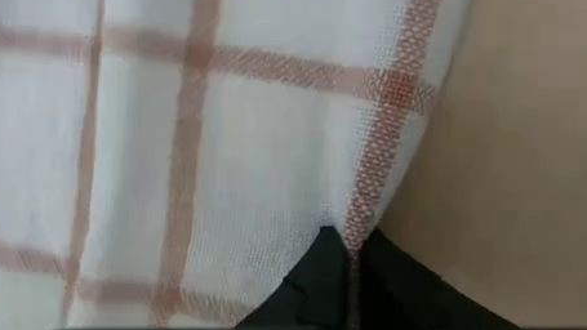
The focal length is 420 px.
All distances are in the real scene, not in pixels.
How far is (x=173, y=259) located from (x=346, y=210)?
0.162ft

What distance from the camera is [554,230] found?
93 millimetres

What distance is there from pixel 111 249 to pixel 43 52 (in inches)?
2.31

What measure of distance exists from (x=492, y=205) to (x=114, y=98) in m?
0.100

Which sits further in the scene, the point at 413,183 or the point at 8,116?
the point at 8,116

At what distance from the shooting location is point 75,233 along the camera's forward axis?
121mm

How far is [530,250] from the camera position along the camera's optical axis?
0.310 feet

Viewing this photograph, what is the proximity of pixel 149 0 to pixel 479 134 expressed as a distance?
88 mm

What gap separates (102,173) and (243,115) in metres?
0.043

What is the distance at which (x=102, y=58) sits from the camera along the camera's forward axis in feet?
0.375

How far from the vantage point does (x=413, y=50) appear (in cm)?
9.4

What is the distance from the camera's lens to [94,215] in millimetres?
118

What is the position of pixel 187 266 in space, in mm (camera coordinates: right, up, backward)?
(-28, -27, -113)

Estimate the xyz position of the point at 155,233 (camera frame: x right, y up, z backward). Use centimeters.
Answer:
(-3.7, -1.9, -11.4)

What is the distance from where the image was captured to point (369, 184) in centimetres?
9.9

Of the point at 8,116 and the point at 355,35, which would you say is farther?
the point at 8,116

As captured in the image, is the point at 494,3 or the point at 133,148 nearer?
the point at 494,3

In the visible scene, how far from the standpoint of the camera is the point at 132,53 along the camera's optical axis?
0.111 m

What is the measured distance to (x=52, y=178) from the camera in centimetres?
12.3

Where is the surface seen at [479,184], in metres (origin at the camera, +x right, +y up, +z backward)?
(0.044, -0.005, -0.096)

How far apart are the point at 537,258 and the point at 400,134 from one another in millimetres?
44
